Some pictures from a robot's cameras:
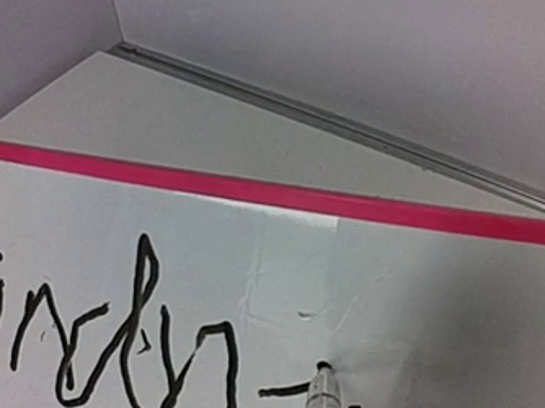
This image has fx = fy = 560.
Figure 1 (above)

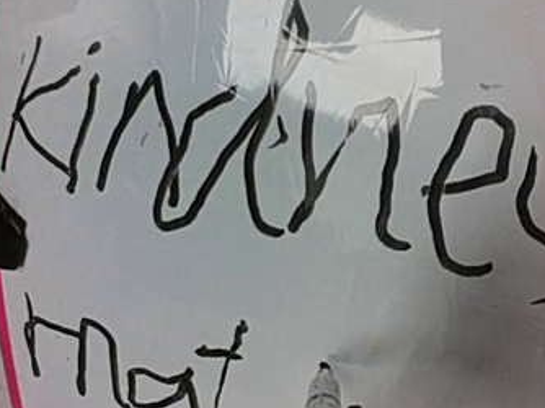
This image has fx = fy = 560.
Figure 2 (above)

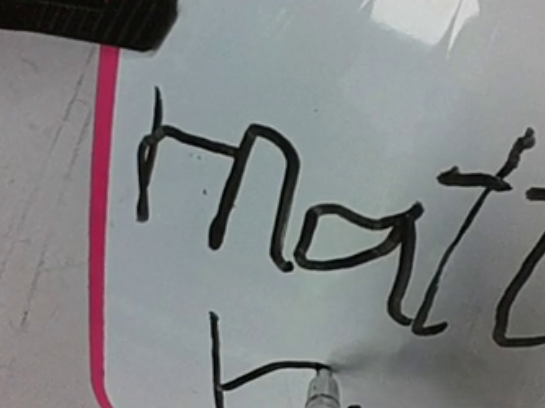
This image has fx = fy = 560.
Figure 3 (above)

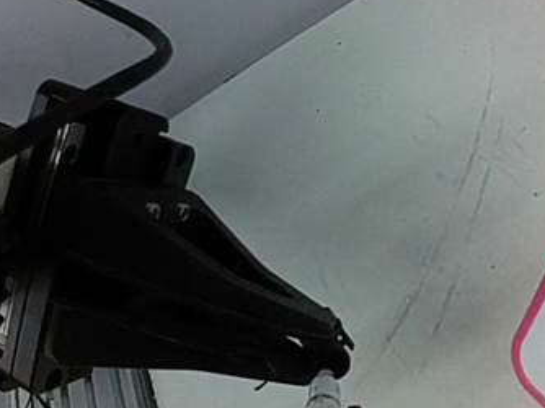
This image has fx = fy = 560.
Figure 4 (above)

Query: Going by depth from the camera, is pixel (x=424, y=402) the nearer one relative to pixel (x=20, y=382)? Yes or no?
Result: No.
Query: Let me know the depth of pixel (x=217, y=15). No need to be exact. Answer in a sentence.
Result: The camera is 59 cm from pixel (x=217, y=15).
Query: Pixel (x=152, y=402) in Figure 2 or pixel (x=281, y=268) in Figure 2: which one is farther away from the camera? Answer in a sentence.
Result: The farther one is pixel (x=152, y=402) in Figure 2.
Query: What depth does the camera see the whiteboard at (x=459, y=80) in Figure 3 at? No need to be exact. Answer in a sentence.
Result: The camera is 11 cm from the whiteboard at (x=459, y=80) in Figure 3.
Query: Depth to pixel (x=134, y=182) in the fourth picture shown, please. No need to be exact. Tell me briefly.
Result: About 19 cm.
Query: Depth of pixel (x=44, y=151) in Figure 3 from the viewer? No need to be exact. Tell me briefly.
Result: Roughly 32 cm.
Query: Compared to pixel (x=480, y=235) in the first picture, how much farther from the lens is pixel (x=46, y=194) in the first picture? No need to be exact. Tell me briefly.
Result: Just about 3 cm.
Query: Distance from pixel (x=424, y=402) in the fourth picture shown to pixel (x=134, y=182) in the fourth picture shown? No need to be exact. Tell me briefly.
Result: approx 24 cm
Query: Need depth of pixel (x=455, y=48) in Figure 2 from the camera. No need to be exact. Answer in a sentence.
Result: I'd say 12 cm.
